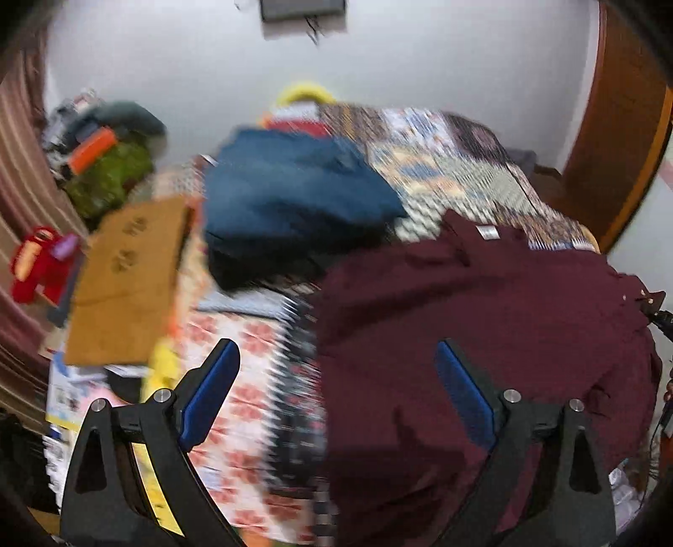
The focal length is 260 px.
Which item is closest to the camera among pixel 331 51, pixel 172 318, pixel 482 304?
pixel 482 304

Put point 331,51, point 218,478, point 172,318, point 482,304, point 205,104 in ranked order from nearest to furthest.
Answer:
point 218,478 → point 482,304 → point 172,318 → point 331,51 → point 205,104

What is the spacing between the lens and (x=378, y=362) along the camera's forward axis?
0.236 metres

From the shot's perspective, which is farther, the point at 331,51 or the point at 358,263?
the point at 331,51

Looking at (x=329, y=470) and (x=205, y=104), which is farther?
(x=205, y=104)

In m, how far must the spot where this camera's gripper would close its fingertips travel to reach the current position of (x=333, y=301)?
0.105

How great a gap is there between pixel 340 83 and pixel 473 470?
1510 mm

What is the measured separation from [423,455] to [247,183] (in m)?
0.309

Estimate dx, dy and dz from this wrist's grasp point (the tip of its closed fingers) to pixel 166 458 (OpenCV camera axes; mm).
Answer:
(-42, 12, -90)

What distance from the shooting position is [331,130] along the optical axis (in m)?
0.563

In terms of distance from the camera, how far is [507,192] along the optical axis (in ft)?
1.715

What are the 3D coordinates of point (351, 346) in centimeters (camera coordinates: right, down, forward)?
(1.5, 7.6, 25.7)

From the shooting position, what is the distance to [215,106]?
1.087 metres

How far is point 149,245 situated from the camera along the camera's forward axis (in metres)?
0.517

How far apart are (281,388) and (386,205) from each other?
0.229 m

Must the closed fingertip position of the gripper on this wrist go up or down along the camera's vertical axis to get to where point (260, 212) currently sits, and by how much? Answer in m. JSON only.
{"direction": "up", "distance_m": 0.095}

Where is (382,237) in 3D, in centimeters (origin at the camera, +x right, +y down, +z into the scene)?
(5.7, -4.4, 31.7)

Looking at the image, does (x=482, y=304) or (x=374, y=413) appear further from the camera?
(x=482, y=304)

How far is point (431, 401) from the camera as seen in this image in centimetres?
19.8

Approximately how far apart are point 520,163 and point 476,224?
1.384 m

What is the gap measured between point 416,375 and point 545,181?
2226mm

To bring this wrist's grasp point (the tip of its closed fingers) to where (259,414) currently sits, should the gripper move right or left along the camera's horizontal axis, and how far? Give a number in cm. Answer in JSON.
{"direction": "left", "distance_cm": 7.8}

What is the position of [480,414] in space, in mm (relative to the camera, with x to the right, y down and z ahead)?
(46, 45, 64)

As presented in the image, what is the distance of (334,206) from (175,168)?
0.868 metres

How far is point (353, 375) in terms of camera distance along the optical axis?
0.238 meters

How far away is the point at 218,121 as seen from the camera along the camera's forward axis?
1.167 metres

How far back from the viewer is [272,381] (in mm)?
249
